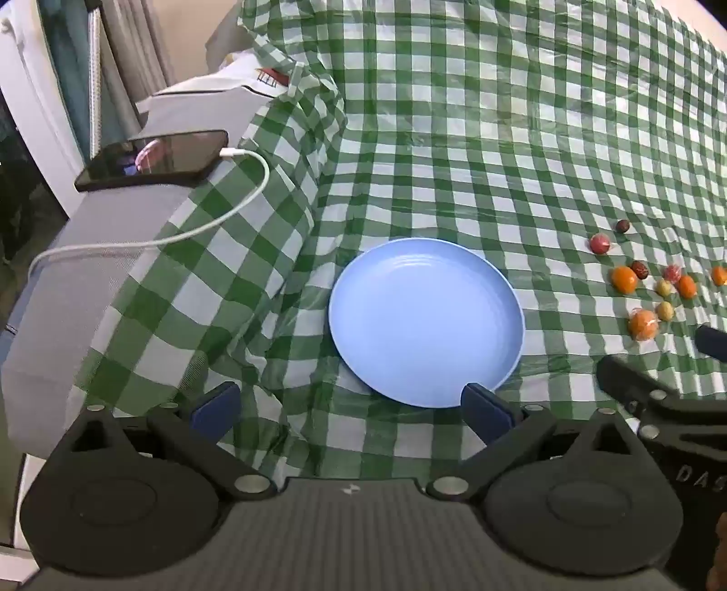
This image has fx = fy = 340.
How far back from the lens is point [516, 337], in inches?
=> approximately 12.2 inches
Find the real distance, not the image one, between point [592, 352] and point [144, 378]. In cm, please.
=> approximately 42.2 centimeters
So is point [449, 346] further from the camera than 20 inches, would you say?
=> no
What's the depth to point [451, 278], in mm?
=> approximately 369 millimeters
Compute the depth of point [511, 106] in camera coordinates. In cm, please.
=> approximately 48.9 centimeters
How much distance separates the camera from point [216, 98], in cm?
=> approximately 34.5 centimeters
